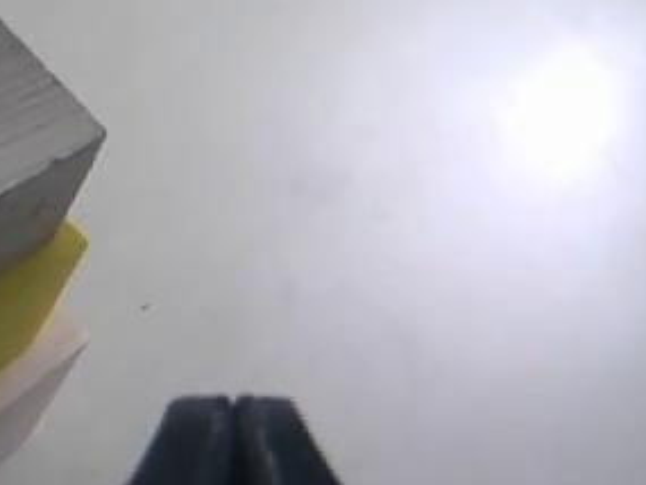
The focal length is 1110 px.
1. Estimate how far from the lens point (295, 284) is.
525 mm
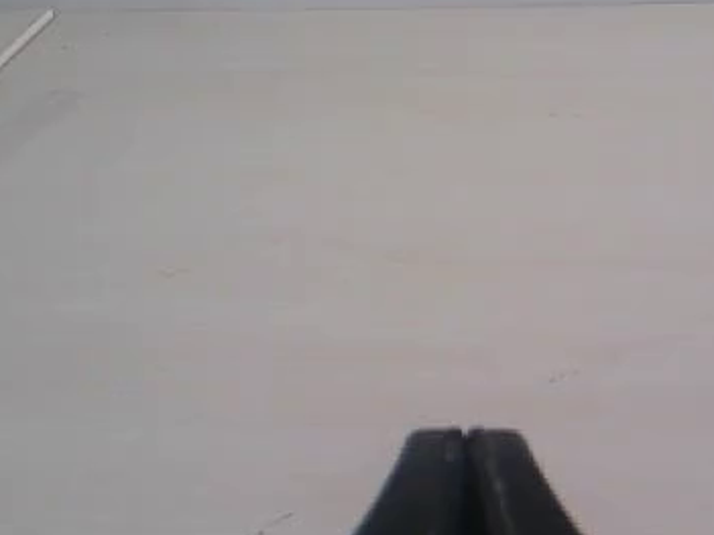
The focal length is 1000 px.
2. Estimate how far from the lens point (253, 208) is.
489 mm
